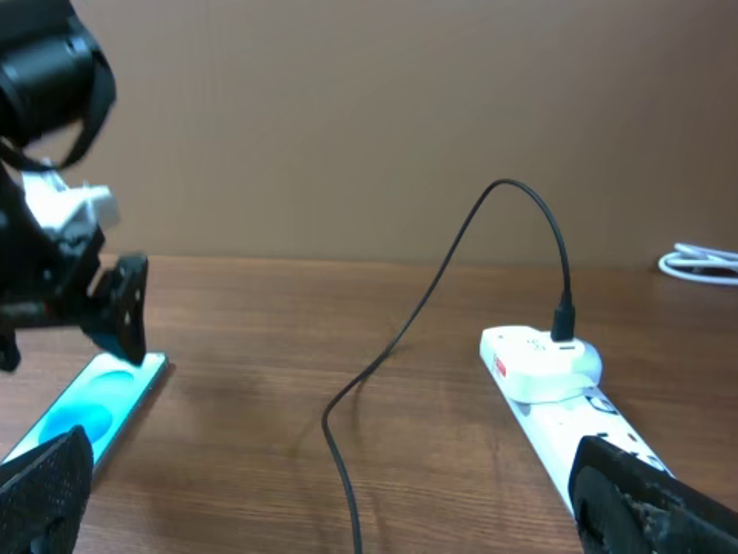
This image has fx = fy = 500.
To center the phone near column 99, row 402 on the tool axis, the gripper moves 18 centimeters left and 18 centimeters down.
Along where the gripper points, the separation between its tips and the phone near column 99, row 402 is 24 centimeters.
